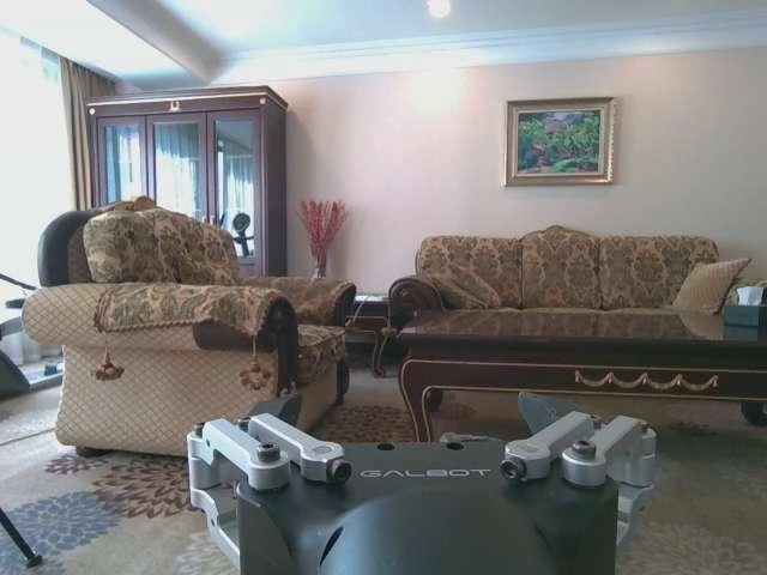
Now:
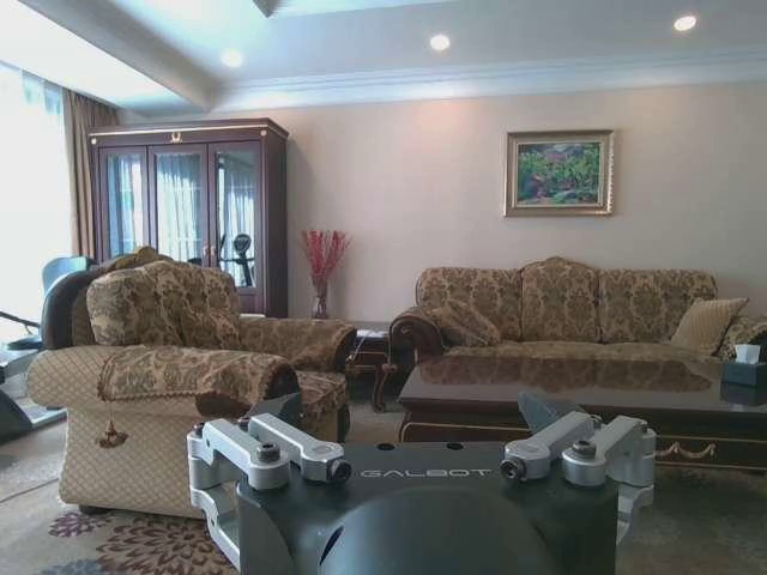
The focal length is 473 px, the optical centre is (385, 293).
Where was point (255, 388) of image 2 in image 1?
[253, 316]
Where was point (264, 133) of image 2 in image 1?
[263, 101]
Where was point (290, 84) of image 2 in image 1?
[289, 55]
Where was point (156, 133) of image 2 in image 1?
[155, 102]
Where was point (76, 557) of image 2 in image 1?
[72, 490]
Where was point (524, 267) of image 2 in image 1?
[524, 236]
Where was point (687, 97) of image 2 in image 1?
[688, 64]
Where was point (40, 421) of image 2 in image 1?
[37, 382]
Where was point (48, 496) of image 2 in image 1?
[45, 442]
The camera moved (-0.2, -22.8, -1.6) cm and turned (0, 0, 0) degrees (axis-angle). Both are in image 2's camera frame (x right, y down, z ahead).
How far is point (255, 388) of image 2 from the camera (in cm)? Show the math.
In image 1: (253, 316)
Lens distortion: small
Without the rotation = (253, 316) rotated by (0, 0, 0) degrees = (253, 316)
Parallax in y = 316 - 388 = -72 px
Pixels from centre = 316 - 293 = 23 px
Depth = (focal length * move down - pixels from centre * move ahead) / parallax = (473 * (-22.8) - 23 * (-1.6)) / (-72) = (-10784.4 - (-36.8)) / (-72) = -10747.6 / (-72) = 149.3 cm
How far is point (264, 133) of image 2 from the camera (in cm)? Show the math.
In image 1: (263, 101)
Lens distortion: small
Without the rotation = (263, 101) rotated by (0, 0, 0) degrees = (263, 101)
Parallax in y = 101 - 133 = -32 px
Pixels from centre = 101 - 293 = -192 px
Depth = (focal length * move down - pixels from centre * move ahead) / parallax = (473 * (-22.8) - (-192) * (-1.6)) / (-32) = (-10784.4 - 307.2) / (-32) = -11091.6 / (-32) = 346.6 cm
